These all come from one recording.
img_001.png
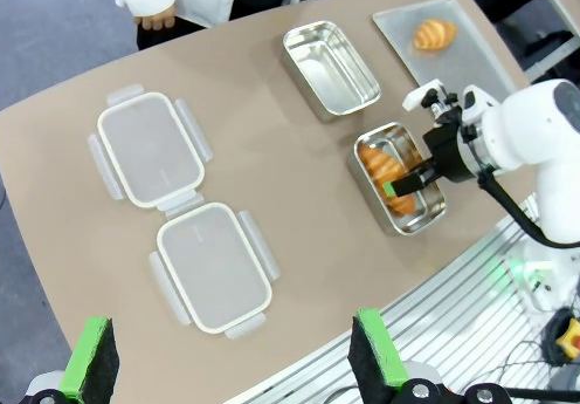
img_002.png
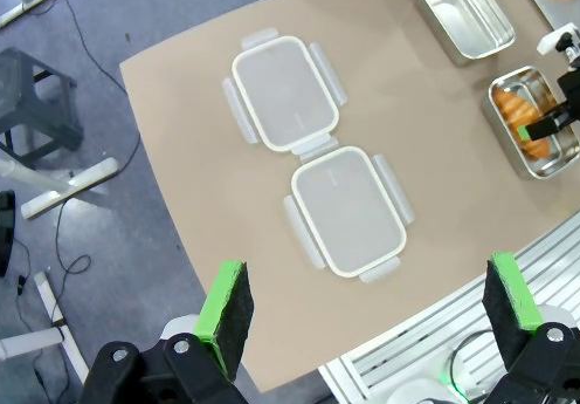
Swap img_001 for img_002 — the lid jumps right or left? right
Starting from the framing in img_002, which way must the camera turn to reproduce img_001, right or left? right
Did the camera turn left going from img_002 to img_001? no
